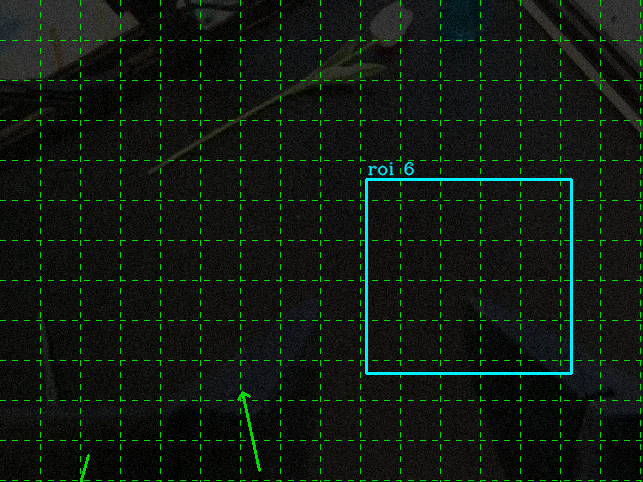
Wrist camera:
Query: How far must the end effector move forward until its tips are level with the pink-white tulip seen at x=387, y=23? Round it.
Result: Looks like 0.42 m.
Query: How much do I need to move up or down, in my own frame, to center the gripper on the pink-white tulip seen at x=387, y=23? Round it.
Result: Just 0.11 m up.
